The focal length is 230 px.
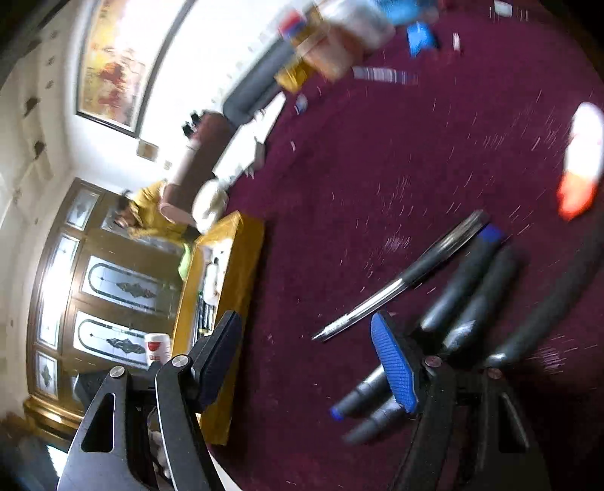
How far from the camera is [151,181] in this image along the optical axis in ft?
8.223

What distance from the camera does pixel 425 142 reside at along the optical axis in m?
0.151

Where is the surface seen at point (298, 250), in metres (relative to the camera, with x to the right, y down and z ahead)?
(-0.005, -0.006, 0.235)

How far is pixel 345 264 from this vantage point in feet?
0.594

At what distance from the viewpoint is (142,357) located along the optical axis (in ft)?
7.597

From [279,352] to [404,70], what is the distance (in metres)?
0.339

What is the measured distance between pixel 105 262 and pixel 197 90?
2411 millimetres

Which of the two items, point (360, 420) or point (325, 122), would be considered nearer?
point (360, 420)

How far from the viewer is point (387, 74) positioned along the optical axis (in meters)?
0.206

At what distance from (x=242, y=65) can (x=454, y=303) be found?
190.3 centimetres

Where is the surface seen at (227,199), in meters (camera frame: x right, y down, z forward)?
(-0.181, -0.133, 0.517)

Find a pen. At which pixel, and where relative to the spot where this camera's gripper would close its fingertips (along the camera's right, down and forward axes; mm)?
(399, 283), offset (59, -19, 6)

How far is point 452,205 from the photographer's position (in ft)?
0.406

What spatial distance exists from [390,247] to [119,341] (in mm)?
3340

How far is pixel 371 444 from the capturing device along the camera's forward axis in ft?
0.351

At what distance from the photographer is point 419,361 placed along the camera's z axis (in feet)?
0.236

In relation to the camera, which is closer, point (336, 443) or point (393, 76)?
point (336, 443)

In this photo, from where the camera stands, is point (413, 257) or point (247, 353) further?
point (247, 353)
